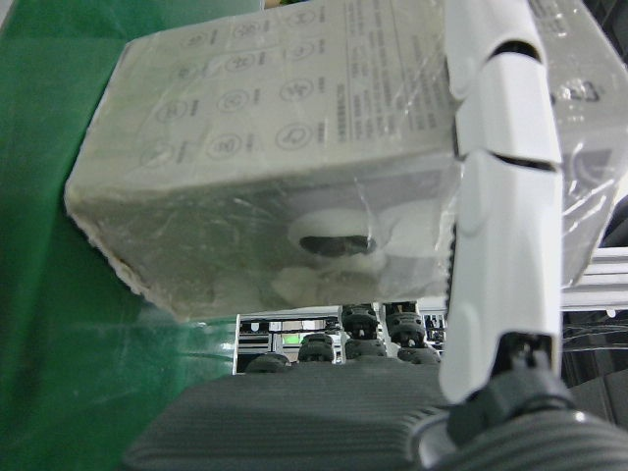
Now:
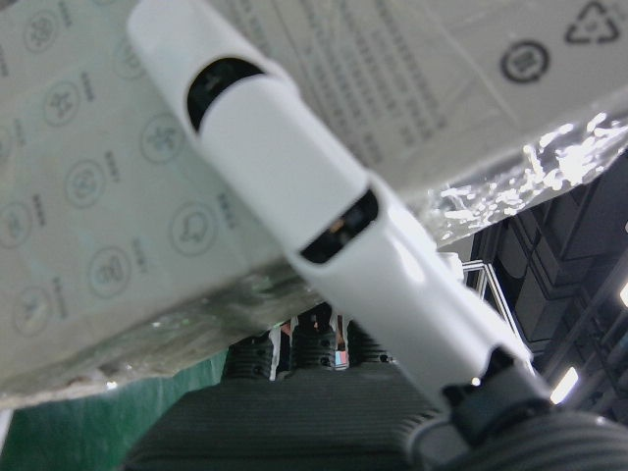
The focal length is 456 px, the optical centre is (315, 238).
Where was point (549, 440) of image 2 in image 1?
on the gripper
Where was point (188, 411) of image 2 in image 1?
on the gripper
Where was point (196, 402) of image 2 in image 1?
on the gripper
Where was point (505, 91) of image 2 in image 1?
out of view
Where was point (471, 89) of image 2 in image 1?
out of view
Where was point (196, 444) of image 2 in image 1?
on the gripper
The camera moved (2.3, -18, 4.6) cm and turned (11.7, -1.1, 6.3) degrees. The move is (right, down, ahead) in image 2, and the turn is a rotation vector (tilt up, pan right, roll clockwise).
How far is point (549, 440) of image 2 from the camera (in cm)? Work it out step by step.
Same point in image 1: it moves with the camera, so can't triangulate
Depth by eye: about 6.3 cm
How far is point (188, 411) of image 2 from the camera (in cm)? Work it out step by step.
Same point in image 1: it moves with the camera, so can't triangulate
Depth by eye: about 9.6 cm
